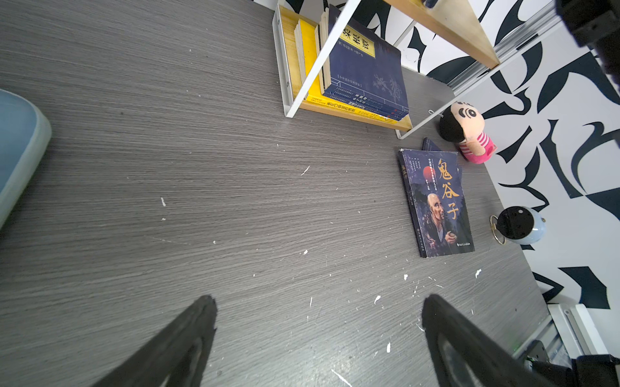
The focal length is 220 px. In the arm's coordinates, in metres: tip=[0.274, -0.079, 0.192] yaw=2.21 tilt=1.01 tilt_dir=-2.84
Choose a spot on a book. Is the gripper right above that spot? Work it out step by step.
Book: pixel (436, 196)
Spot straight below the gripper: (238, 304)
Gap right in the image ≈ 0.369 m
Gap up in the image ≈ 0.186 m
Image right, in the arm's axes = (cos(yaw), sin(yaw)) = (cos(2.21), sin(2.21)) = (-0.597, 0.803)
Image up, in the arm's axes = (-sin(yaw), cos(yaw)) = (-0.803, -0.597)
Move = gap right × image right + gap up × image up = 0.369 × (-0.597, 0.803) + 0.186 × (-0.803, -0.597) = (-0.370, 0.185) m
Target = tip + move = (0.274, -0.079) + (-0.370, 0.185) = (-0.096, 0.106) m
Distance to move = √((-0.370)² + 0.185²) = 0.414 m
Lined up (within 0.02 m)? 0.414 ≥ 0.02, so no
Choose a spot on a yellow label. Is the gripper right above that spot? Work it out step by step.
Yellow label: pixel (352, 36)
Spot straight below the gripper: (238, 304)
Gap right in the image ≈ 0.110 m
Gap up in the image ≈ 0.383 m
Image right, in the arm's axes = (cos(yaw), sin(yaw)) = (cos(2.21), sin(2.21)) = (-0.597, 0.803)
Image up, in the arm's axes = (-sin(yaw), cos(yaw)) = (-0.803, -0.597)
Move = gap right × image right + gap up × image up = 0.110 × (-0.597, 0.803) + 0.383 × (-0.803, -0.597) = (-0.373, -0.140) m
Target = tip + move = (0.274, -0.079) + (-0.373, -0.140) = (-0.099, -0.219) m
Distance to move = √((-0.373)² + (-0.140)²) = 0.398 m
Lined up (within 0.02 m)? 0.398 ≥ 0.02, so no
